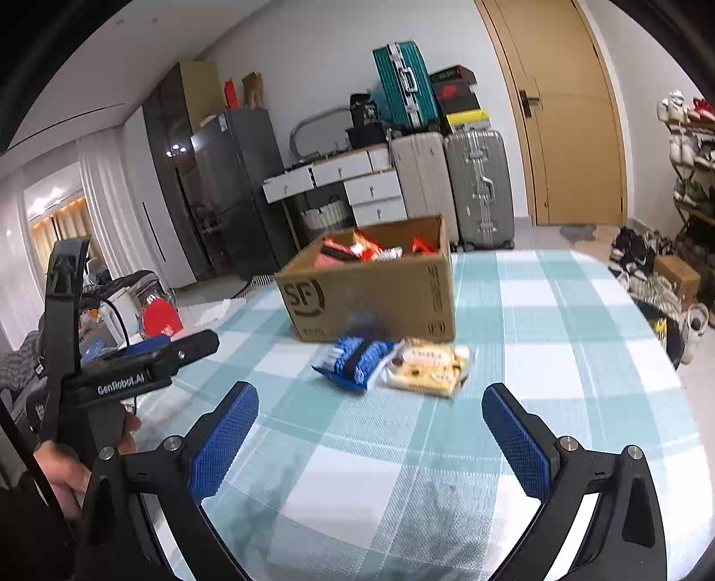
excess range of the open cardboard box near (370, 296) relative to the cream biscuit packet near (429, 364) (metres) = 0.041
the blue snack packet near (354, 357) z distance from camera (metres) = 0.288
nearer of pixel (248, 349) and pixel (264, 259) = pixel (248, 349)
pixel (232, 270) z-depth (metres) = 2.610
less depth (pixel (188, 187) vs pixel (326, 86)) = pixel (326, 86)
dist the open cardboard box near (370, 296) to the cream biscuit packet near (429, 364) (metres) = 0.100
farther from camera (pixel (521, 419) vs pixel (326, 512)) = pixel (326, 512)
